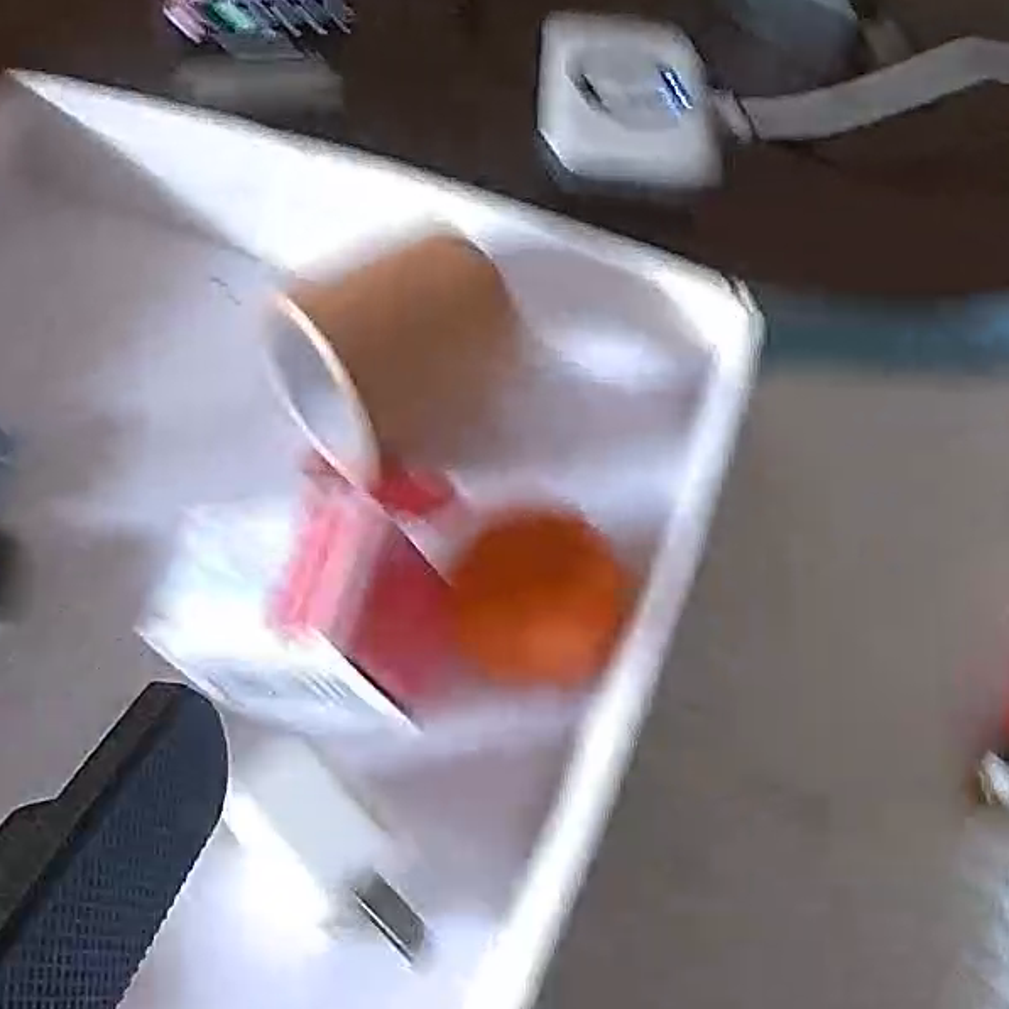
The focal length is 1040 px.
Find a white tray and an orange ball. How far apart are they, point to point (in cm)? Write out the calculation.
White tray: at (71, 259), depth ≈ 28.7 cm
Orange ball: at (541, 587), depth ≈ 21.3 cm
Difference in the image plane ≈ 18.0 cm
Depth difference = 28.7 - 21.3 = 7.4 cm
Straight-line distance = √(difference in the image plane² + depth difference²) = √(18.0² + 7.4²) = 19.5 cm
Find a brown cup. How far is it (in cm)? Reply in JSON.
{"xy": [391, 350], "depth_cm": 22.9}
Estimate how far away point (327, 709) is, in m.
0.192
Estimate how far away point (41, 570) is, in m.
0.219
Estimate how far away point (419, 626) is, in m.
0.200
